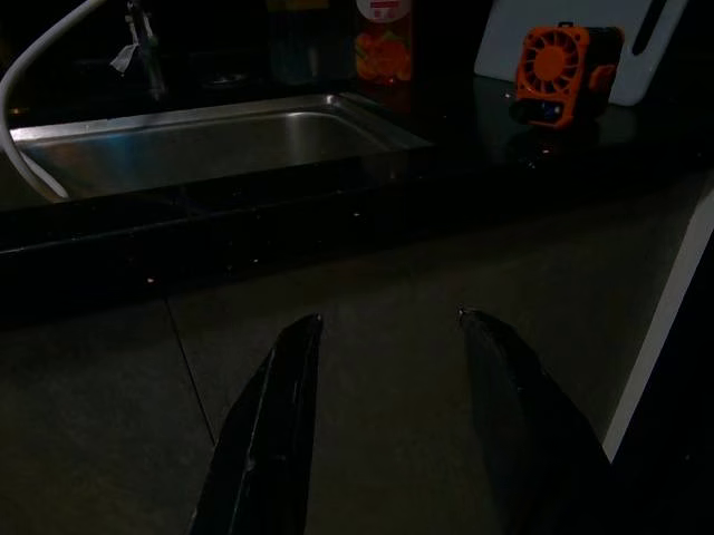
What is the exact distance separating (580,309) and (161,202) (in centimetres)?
44.2

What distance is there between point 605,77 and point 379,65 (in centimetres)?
34.5

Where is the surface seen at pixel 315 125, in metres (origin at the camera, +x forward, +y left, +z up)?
(0.686, 0.060, 0.200)

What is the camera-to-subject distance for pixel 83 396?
34.5 centimetres

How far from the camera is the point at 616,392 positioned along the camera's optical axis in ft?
2.065

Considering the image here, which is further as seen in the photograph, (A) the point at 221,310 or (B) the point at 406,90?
(B) the point at 406,90

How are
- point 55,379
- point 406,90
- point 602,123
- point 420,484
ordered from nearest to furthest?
1. point 55,379
2. point 602,123
3. point 420,484
4. point 406,90

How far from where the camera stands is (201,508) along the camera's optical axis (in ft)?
0.200

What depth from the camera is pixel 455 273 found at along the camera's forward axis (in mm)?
416

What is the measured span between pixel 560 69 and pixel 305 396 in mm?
409

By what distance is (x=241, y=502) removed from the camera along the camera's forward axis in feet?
0.197

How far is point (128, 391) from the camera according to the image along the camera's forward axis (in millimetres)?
357

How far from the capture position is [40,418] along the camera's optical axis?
342mm

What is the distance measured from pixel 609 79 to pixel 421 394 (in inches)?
13.90

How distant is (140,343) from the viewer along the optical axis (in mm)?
340

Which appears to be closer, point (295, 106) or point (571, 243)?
point (571, 243)

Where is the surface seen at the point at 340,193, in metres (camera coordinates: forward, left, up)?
(0.315, 0.010, 0.045)

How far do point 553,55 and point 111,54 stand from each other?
63.7 centimetres

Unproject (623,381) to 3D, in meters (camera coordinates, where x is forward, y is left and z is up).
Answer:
(0.619, -0.367, -0.169)

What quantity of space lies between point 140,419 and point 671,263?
1.902 feet

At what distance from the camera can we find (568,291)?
19.06 inches

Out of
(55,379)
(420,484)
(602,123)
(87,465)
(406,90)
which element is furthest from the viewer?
(406,90)

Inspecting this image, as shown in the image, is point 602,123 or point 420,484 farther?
point 420,484
